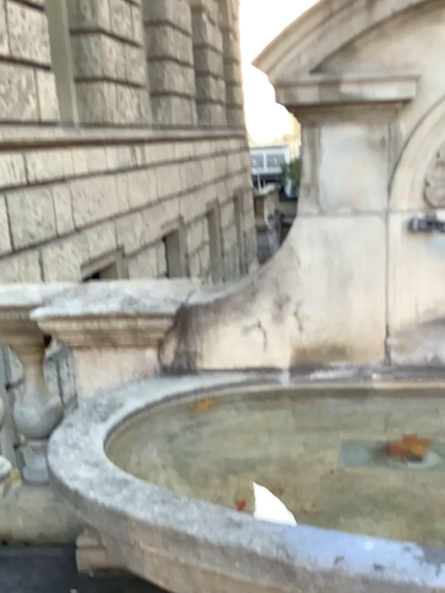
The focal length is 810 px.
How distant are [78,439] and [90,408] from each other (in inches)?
11.5

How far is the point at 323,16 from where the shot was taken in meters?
2.56

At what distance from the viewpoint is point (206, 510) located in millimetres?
1872

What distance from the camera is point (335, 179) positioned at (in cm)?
281

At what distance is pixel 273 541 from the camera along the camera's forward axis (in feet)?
5.62

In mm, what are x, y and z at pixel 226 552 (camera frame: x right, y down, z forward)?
(8, 570, 1779)

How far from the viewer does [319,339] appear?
2.93 meters

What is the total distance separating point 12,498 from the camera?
11.3 ft

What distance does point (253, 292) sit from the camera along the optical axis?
2966 millimetres

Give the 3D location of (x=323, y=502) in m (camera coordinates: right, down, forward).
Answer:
(0.35, 0.72, 2.78)

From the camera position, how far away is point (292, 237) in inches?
112

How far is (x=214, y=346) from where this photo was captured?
2998mm

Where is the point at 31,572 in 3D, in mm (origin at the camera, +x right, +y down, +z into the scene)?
(-748, 1083, 3178)
